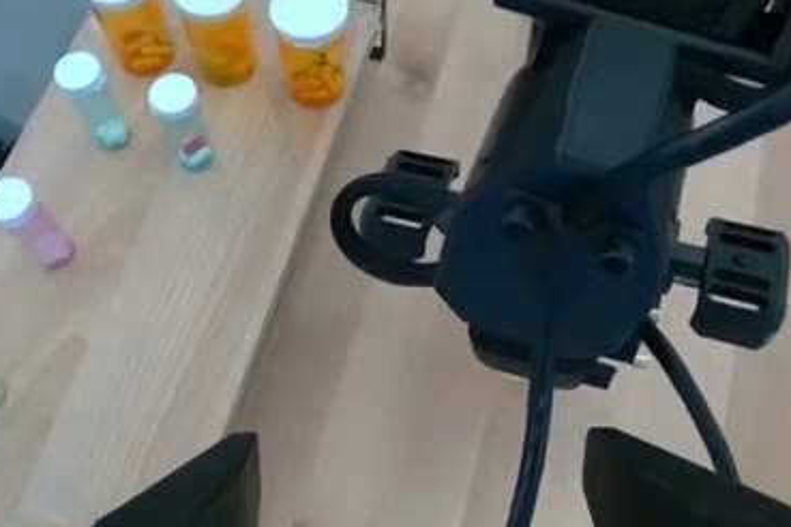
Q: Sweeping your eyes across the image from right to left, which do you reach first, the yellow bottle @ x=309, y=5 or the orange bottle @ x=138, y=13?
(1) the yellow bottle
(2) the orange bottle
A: 1
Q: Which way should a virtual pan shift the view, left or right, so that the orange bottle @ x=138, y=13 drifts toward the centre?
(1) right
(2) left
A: 2
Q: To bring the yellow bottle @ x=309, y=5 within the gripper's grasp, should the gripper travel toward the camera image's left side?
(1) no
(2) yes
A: 2
